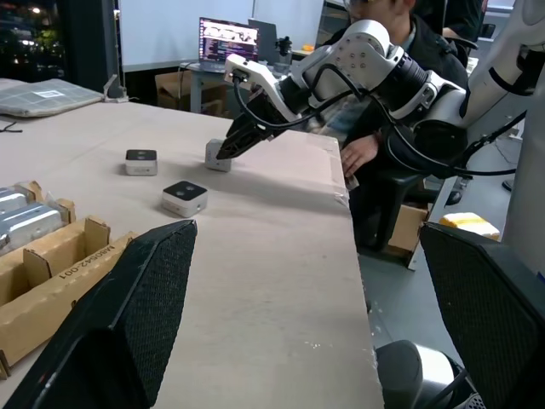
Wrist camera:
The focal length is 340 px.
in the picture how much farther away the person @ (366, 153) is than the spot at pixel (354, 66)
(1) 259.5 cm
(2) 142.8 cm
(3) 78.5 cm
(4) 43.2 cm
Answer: (4)
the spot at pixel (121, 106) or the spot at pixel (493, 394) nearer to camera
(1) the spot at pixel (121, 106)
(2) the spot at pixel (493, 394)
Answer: (2)
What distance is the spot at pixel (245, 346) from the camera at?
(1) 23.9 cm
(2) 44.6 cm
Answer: (1)
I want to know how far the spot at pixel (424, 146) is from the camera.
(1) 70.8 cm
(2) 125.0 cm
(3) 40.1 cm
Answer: (3)
